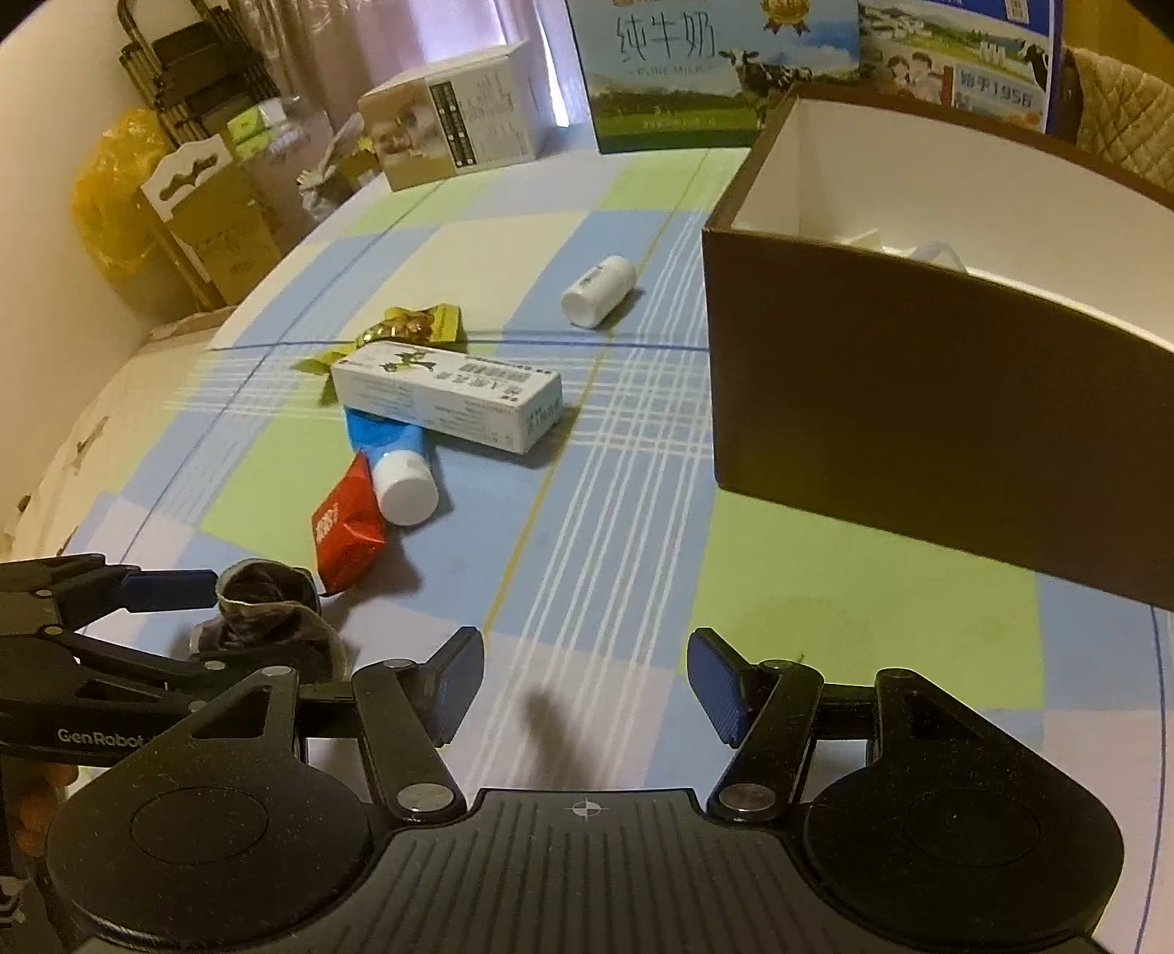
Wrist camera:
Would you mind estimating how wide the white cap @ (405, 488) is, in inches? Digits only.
1.1
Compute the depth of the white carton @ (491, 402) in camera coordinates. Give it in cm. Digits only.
23.9
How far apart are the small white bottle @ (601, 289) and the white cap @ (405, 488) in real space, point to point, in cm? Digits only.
16.0
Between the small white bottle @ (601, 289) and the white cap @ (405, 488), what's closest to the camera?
white cap
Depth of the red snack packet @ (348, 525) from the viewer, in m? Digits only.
0.219
